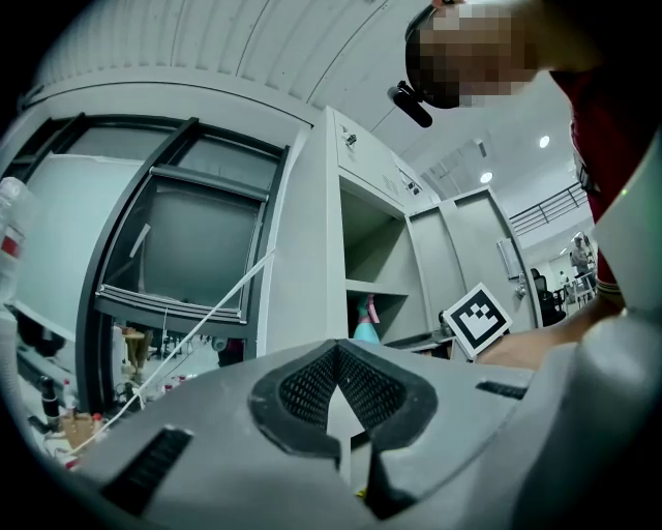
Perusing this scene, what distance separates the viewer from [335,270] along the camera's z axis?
0.217 metres

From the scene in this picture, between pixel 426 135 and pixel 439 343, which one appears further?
pixel 426 135

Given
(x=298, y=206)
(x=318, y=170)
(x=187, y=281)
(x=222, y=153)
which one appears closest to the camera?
(x=318, y=170)

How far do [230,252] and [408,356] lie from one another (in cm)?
108.5

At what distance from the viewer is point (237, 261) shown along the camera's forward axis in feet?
2.988

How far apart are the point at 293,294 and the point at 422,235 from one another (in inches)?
14.64

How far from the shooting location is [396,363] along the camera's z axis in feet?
0.230

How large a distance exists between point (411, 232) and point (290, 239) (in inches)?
13.37

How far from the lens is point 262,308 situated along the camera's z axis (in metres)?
0.696

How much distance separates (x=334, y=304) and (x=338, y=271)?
0.156 feet

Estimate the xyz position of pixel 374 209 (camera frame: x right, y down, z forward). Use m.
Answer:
(0.127, -0.159, 0.439)

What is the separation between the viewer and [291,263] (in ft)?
1.198

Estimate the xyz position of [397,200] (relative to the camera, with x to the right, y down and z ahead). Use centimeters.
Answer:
(19.9, -19.1, 43.5)

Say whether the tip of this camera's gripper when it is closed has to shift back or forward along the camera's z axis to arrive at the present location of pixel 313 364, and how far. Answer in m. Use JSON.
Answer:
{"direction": "back", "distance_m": 0.032}

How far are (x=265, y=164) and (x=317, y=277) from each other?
1588 millimetres

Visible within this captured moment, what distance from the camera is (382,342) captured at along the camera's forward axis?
17.20 inches

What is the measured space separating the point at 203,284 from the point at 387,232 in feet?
3.382

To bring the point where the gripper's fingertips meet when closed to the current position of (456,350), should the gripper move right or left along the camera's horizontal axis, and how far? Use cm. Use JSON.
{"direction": "right", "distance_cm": 13.9}

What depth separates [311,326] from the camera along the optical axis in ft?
0.707

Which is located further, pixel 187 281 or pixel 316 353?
pixel 187 281

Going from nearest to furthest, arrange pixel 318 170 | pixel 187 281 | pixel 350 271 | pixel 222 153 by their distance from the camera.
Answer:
pixel 318 170 → pixel 350 271 → pixel 187 281 → pixel 222 153

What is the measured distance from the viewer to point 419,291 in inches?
14.77

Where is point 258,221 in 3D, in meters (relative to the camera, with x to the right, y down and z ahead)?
(-0.476, -0.273, 0.934)

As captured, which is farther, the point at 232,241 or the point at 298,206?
the point at 232,241

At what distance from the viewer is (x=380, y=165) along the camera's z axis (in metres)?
0.469

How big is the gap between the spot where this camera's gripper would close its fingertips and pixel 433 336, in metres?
0.166

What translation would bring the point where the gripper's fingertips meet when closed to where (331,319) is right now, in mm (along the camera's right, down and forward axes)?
(-8, 17, 78)
